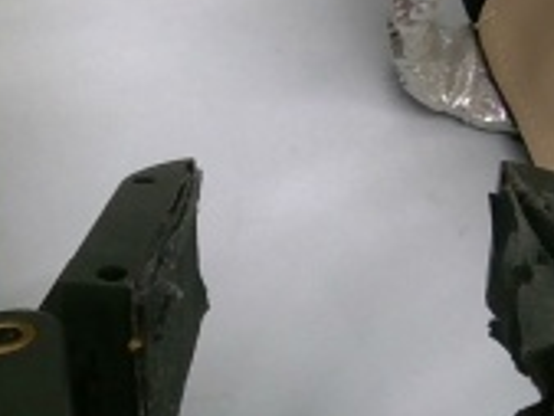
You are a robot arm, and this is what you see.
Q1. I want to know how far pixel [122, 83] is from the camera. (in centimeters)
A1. 17.8 cm

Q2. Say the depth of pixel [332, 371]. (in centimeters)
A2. 14.5 cm

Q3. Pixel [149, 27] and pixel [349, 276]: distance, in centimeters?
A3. 8.7 cm

